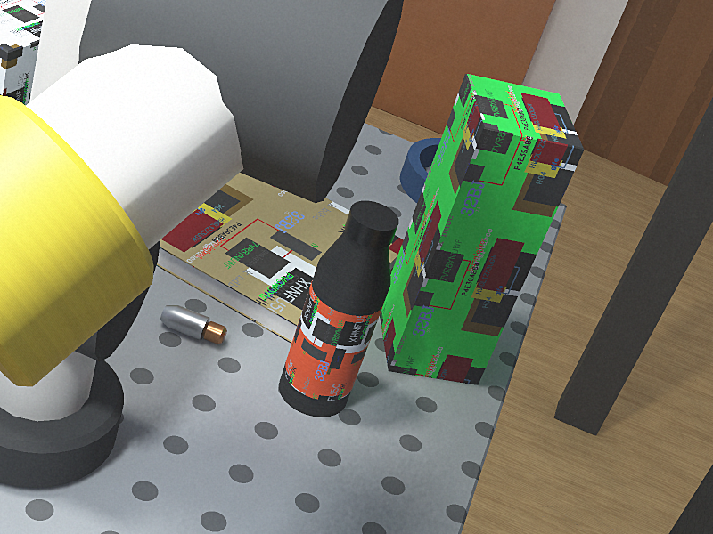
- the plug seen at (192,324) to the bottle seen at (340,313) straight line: 5 inches
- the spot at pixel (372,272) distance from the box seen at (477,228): 3 inches
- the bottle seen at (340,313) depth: 29 inches
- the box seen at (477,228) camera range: 31 inches
